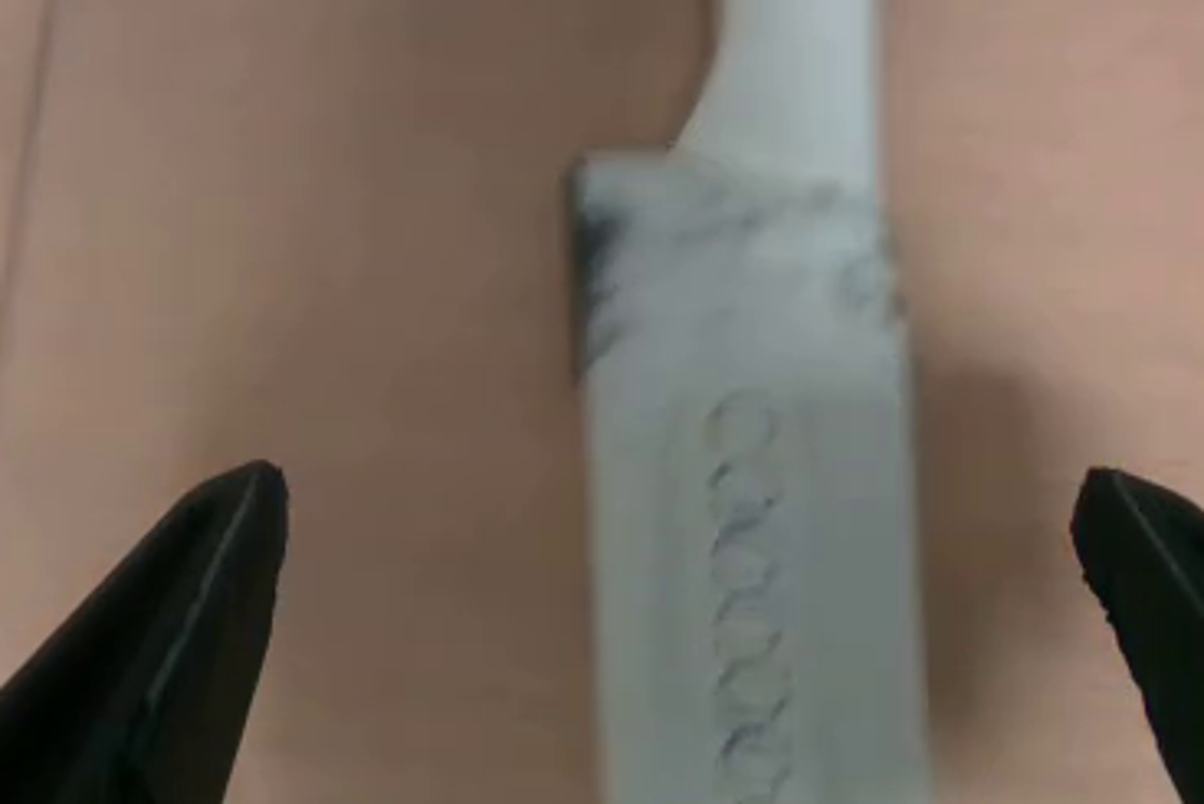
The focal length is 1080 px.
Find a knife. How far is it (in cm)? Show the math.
Location: (762, 690)
Edges: (591, 527), (916, 508)
Size in the image = sqrt((916 - 591)**2 + (527 - 508)**2) = 326 px
True size ~ 5.2 cm
Distance = focal length * true size / size in the image = 1080 * 5.2 / 326 = 17.2 cm
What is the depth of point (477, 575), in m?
0.17
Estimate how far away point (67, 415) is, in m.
0.18
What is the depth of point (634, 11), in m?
0.19
